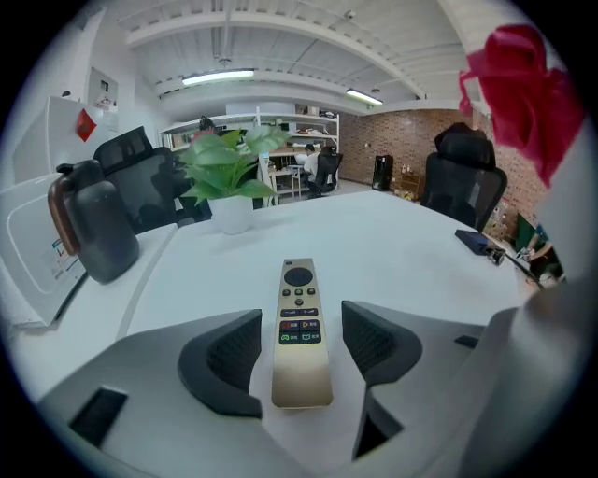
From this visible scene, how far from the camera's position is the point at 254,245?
10.05 inches

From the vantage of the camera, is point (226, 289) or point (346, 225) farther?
point (346, 225)

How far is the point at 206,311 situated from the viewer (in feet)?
0.44

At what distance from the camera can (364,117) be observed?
341.4 cm

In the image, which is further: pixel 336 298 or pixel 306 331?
pixel 336 298

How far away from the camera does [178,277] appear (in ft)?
0.58

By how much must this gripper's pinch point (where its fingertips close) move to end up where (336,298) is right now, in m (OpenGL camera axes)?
(0.034, -0.019, -0.043)

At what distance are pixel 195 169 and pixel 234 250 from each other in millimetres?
177

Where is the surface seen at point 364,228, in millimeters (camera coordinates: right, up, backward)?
(144, 18, -297)

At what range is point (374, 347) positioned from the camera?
0.175 feet

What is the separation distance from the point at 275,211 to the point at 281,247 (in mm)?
192

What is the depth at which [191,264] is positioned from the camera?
0.21m

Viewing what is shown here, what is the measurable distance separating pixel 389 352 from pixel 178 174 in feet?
6.79

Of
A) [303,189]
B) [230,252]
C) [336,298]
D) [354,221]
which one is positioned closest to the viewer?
[336,298]

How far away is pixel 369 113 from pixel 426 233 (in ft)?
16.86

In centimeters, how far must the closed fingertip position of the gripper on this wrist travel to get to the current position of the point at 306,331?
2.7

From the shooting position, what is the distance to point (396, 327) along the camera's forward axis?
48mm

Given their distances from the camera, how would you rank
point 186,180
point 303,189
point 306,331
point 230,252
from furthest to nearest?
point 303,189
point 186,180
point 230,252
point 306,331

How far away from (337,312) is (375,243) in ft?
0.54

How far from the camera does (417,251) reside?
0.21 meters

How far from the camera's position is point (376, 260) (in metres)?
0.20

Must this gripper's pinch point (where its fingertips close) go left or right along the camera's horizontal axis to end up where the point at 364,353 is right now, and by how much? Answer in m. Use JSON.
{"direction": "right", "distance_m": 0.028}

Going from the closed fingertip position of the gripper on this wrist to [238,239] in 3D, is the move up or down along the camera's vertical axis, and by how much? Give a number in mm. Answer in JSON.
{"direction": "up", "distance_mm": 46}

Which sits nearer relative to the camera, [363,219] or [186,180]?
[363,219]

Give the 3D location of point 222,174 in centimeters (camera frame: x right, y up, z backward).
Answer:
(-14.3, 11.5, -22.8)

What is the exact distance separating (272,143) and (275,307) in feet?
0.76

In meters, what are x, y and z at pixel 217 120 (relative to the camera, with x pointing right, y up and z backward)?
(-1.518, 2.115, -1.917)
